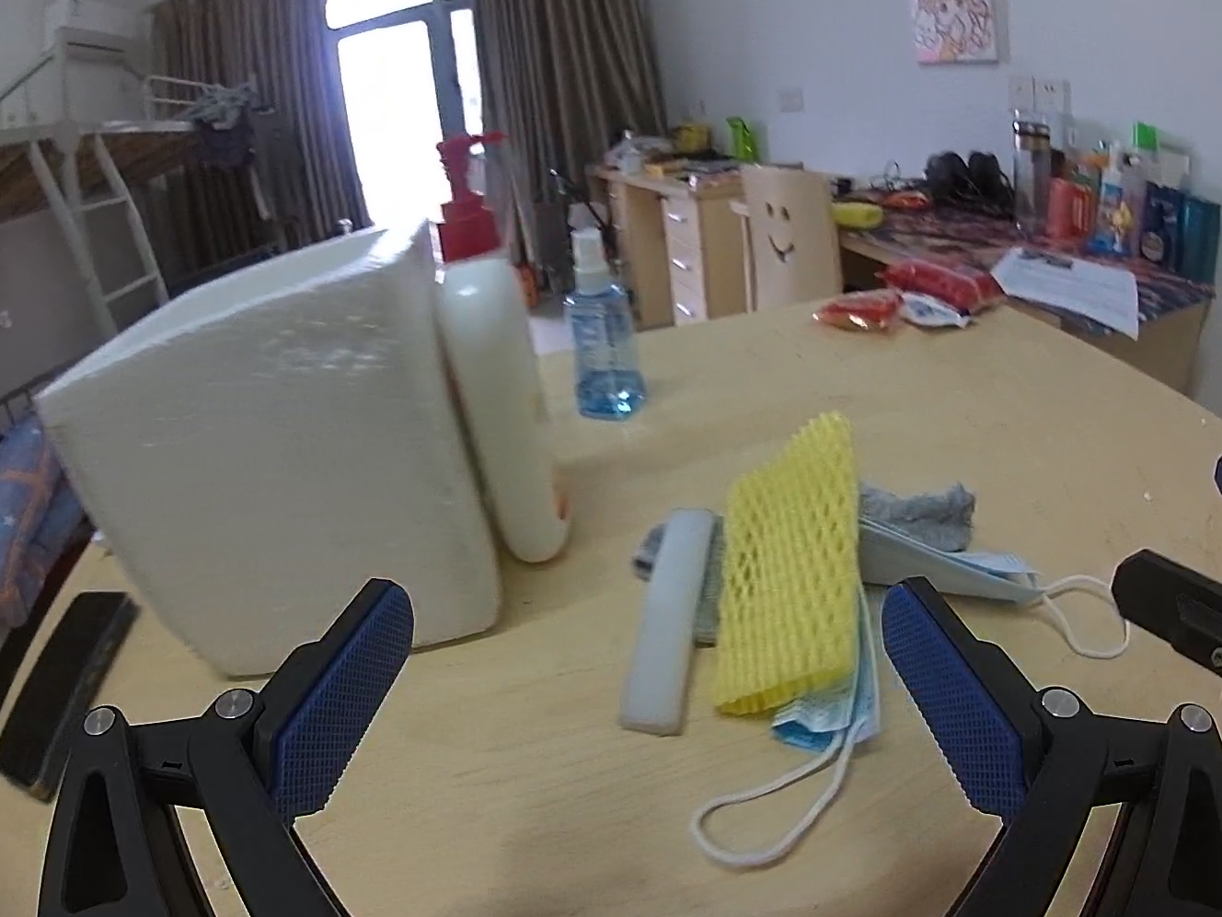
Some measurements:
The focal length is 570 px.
A robot reported the white foam tube as the less distant object compared with the blue spray bottle at pixel x=607, y=376. Was that report accurate?
=> yes
If the blue spray bottle at pixel x=607, y=376 were moved to exactly where the white foam tube is, would it look smaller in the photo?
=> no
If y increases upward from the bottom of the image, is the y of the blue spray bottle at pixel x=607, y=376 minus the y of the white foam tube negative or positive?
=> positive
